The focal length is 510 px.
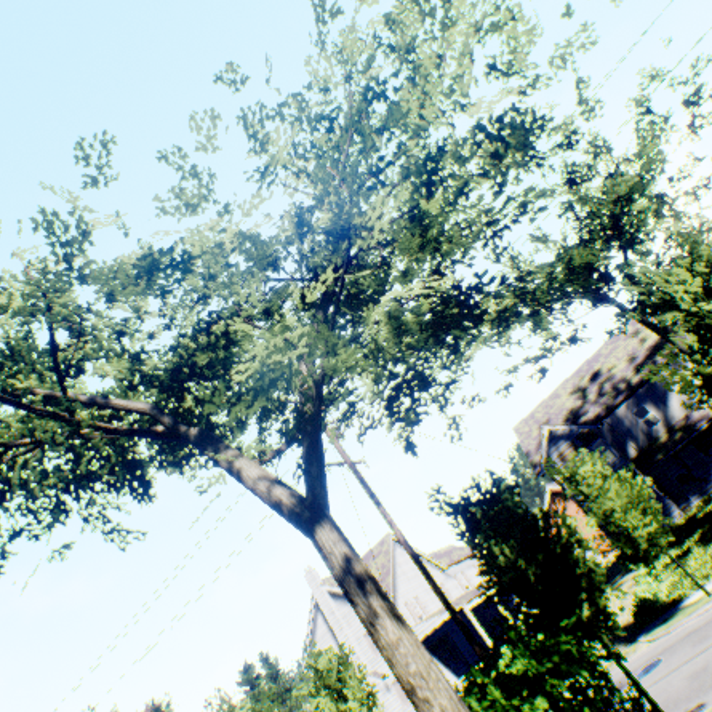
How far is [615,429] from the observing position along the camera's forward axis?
3840 centimetres

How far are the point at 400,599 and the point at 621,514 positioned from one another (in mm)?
25757

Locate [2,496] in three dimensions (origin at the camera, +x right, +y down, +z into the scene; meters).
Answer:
(-5.92, 2.32, 8.20)

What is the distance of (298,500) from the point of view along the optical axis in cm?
723

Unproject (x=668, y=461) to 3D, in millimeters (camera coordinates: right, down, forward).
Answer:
(19865, 6488, 36831)

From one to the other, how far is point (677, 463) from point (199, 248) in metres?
37.5

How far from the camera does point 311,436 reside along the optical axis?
293 inches

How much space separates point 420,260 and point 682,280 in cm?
915

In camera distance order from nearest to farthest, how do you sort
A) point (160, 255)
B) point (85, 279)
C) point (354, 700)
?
point (85, 279) < point (160, 255) < point (354, 700)

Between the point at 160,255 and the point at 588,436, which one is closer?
the point at 160,255

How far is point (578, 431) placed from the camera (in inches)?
1519

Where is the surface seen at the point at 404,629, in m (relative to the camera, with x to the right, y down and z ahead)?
(0.48, 3.01, 6.22)

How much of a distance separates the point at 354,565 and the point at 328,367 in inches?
95.5

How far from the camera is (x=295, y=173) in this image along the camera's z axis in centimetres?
1023

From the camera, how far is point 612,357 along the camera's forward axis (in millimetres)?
42007

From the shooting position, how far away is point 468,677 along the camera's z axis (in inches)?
401

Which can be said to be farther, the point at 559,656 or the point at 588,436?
the point at 588,436

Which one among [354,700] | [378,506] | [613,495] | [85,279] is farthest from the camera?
[354,700]

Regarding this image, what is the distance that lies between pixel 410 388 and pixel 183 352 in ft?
15.8

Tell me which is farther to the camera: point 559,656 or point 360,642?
point 360,642

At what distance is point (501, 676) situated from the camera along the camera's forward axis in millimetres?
7825

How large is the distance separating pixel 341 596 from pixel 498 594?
34457 millimetres

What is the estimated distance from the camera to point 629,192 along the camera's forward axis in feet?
75.8
